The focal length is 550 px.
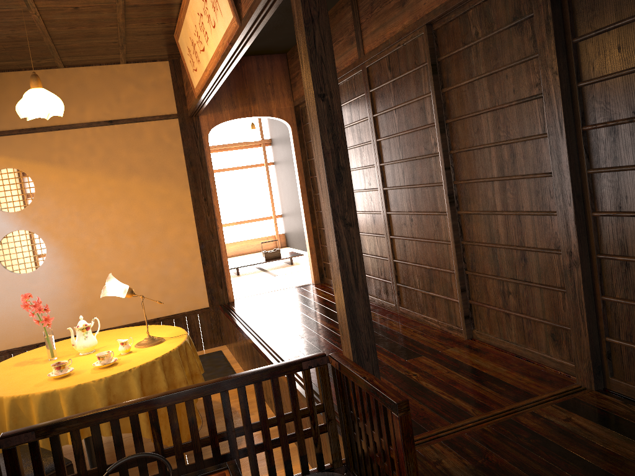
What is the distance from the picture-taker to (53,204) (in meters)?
5.33

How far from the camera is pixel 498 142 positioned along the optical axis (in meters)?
2.99

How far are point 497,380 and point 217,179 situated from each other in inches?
476

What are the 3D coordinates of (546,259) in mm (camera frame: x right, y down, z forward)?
(1170, 191, 2814)

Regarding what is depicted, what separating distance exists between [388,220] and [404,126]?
2.68 feet

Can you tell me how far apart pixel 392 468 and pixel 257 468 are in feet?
1.85

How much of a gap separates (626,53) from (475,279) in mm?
1638

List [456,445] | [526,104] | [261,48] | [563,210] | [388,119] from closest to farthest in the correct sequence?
[456,445]
[563,210]
[526,104]
[388,119]
[261,48]

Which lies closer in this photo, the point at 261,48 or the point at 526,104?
the point at 526,104

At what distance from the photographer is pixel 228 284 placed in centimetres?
589

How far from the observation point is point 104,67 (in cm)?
545

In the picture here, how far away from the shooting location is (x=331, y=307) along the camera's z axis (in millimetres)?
4969

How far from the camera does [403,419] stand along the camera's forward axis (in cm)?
155

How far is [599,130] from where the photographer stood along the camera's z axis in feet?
7.77

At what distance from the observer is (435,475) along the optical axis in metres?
2.05

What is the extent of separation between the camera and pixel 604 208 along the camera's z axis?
2.42 meters

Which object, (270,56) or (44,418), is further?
(270,56)

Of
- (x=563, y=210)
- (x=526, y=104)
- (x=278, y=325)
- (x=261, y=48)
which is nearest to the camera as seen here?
(x=563, y=210)

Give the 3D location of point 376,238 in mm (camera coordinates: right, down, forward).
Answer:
(496, 142, 4651)

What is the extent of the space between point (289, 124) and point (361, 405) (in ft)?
15.0

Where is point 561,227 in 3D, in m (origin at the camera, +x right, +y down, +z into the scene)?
(1.14, 0.02, 2.57)

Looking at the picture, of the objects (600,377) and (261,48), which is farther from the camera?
(261,48)

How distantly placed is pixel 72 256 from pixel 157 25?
94.8 inches
